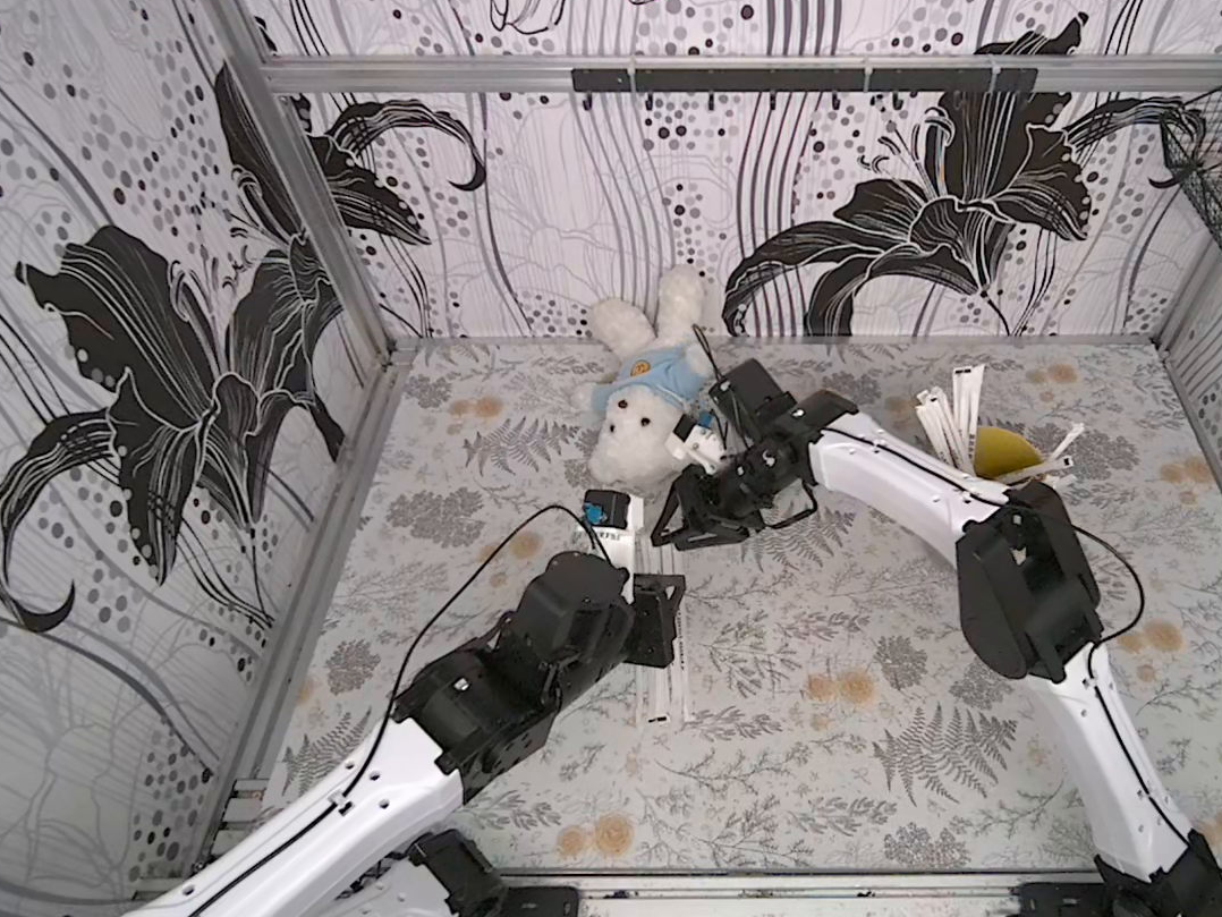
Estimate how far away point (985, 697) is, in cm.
89.8
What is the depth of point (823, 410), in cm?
76.8
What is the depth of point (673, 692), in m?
0.896
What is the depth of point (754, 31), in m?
0.927
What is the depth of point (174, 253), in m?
0.818
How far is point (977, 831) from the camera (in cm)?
81.1
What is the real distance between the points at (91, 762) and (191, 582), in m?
0.183
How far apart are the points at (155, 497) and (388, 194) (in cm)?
46.5
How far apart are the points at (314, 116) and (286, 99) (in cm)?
3.5
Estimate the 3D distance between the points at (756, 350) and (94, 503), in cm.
80.5
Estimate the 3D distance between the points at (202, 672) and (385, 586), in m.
0.197
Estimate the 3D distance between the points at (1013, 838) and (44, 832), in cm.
85.3
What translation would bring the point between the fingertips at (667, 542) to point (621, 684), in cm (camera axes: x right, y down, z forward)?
-4.8, 15.2, -2.4
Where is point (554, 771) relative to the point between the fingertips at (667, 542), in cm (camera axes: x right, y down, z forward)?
-11.0, 22.5, -7.7
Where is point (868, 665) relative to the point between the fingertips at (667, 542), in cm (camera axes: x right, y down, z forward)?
22.5, 13.5, -1.2
